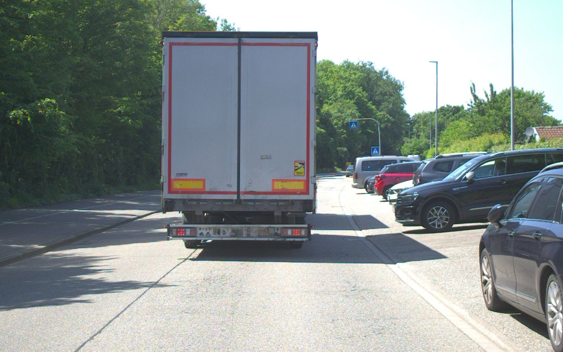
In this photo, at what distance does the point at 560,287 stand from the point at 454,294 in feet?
14.8

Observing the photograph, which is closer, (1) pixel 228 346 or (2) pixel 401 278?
(1) pixel 228 346

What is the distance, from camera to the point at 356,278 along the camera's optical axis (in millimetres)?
15567

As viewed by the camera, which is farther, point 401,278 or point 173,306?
point 401,278

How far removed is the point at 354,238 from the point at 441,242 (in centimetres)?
331

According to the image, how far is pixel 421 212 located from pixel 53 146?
18039mm

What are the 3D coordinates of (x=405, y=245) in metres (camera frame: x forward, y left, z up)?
(21.72, -2.40, -1.34)

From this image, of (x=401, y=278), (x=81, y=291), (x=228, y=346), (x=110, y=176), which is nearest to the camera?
(x=228, y=346)

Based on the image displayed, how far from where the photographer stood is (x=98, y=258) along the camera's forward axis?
19.9m

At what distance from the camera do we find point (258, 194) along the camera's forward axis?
58.9 feet

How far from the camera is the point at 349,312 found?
466 inches

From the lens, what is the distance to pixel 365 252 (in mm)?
20454

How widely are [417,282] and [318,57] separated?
4.50 metres

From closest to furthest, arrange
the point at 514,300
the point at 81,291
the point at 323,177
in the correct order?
the point at 514,300 < the point at 81,291 < the point at 323,177

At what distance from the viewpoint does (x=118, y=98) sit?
53.2 metres

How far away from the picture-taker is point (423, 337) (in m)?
10.1

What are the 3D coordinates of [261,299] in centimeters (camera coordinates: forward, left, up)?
(1290, 23, -141)

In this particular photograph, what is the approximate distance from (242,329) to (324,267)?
6810mm

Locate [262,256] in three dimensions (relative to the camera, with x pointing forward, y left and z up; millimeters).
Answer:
(19261, 332, -1377)

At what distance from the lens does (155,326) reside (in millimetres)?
10597

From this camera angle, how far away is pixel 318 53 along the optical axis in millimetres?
17972

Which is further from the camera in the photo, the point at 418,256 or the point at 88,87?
the point at 88,87

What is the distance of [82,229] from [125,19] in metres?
26.3
